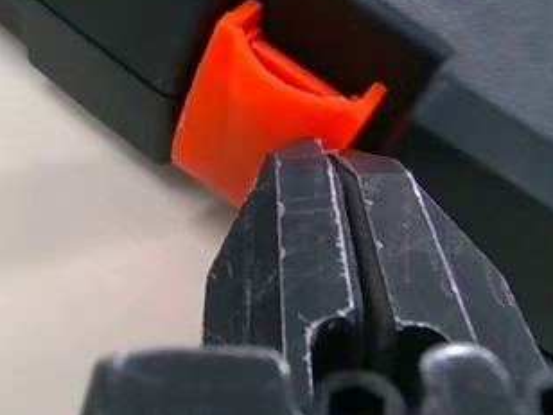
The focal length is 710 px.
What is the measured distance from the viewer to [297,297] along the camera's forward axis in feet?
0.209

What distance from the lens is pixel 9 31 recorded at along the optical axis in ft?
0.530

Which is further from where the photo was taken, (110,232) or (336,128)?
(110,232)

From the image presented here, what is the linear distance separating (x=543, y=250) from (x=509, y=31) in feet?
0.116

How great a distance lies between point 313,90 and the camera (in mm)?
112

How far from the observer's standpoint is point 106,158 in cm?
15.2

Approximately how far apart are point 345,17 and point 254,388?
72 millimetres

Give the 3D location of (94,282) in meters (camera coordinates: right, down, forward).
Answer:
(-0.034, 0.014, 0.137)

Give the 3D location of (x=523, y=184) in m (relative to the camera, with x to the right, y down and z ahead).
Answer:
(0.036, -0.004, 0.105)

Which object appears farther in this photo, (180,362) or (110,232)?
(110,232)

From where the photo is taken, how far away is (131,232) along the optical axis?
0.144 m

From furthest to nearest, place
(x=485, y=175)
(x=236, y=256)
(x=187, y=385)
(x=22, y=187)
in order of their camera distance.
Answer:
(x=22, y=187)
(x=485, y=175)
(x=236, y=256)
(x=187, y=385)

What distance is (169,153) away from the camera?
14.5 cm

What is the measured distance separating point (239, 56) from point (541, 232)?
0.171ft

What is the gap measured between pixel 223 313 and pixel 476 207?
0.056 meters

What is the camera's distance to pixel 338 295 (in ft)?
0.210

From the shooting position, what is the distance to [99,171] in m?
0.150

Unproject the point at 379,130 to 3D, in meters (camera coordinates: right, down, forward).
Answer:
(0.017, -0.012, 0.113)

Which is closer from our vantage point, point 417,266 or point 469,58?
point 417,266

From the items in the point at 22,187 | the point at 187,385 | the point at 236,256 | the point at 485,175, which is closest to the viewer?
the point at 187,385

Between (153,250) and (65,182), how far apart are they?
2.3cm

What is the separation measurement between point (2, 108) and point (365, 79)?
81 mm

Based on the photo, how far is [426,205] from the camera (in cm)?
8.0
